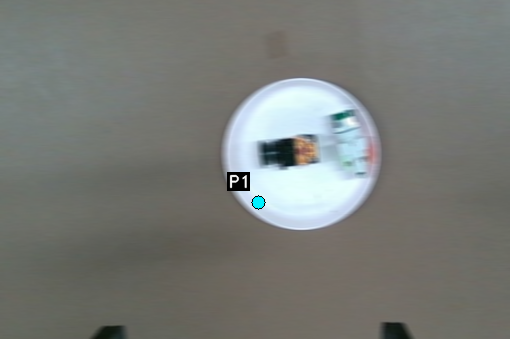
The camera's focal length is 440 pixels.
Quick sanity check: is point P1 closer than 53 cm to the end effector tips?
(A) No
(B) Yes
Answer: B
